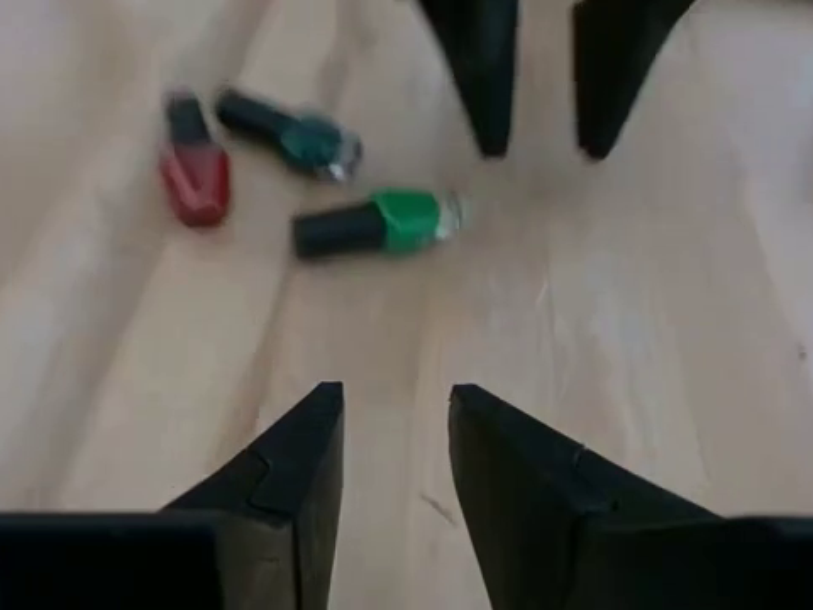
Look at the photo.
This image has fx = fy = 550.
[request] I'm curious how wide the dark cap located at (346, 229) is.
[reply] 0.6 in
[request] How wide do my fingers need to spread to hold the green bottle located at (395, 222)?
[reply] The green bottle located at (395, 222): about 0.8 in.
[request] Guess how far the dark cap located at (346, 229) is from the lens.
[reply] It's about 7.7 in away.
[request] Estimate the physical length of the dark cap located at (346, 229) from the picture.
[reply] Approximately 1.3 in.
[request] Compute the depth of the red nail polish bottle located at (195, 168) in camera coordinates.
[reply] 8.0 in, roughly.
